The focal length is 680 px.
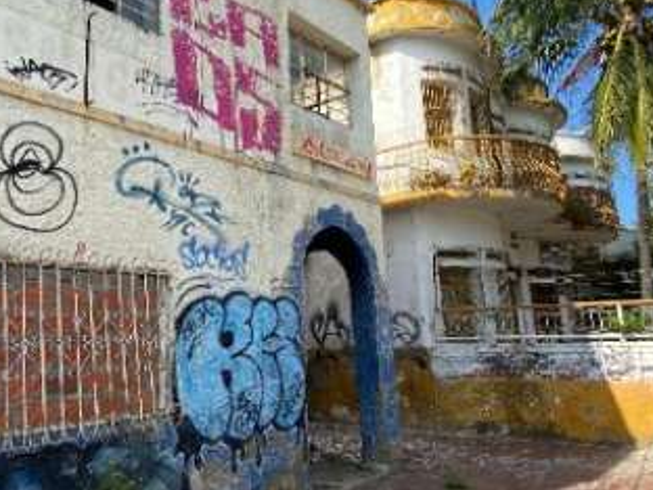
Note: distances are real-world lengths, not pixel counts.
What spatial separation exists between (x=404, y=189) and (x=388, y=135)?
4.68 ft

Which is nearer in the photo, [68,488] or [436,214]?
[68,488]

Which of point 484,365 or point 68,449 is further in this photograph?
point 484,365

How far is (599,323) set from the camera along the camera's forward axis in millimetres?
11544

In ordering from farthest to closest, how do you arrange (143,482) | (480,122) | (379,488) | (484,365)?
(480,122) → (484,365) → (379,488) → (143,482)

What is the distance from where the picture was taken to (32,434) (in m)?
4.95

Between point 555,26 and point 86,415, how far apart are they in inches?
484

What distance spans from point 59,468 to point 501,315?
890cm

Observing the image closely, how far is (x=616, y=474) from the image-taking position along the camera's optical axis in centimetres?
906

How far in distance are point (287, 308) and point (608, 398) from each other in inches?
238

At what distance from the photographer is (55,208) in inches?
209

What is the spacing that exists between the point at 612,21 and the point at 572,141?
7.82 meters

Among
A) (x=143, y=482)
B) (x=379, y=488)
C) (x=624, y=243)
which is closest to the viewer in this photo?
(x=143, y=482)

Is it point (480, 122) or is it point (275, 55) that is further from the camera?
point (480, 122)

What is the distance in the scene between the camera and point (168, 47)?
6680mm

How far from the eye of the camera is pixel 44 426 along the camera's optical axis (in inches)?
199

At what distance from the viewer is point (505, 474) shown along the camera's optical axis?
9158 millimetres

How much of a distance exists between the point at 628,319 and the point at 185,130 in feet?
26.8

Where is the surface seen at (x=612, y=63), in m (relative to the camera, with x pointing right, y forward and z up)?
(5.47, 13.17, 3.52)

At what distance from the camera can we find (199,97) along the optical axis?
22.9 ft

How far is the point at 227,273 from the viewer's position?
23.0 ft

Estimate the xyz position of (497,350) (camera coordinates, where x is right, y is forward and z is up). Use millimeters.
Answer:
(2915, 12083, -1787)

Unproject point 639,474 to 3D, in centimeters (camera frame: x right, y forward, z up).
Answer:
(391, 903, -285)
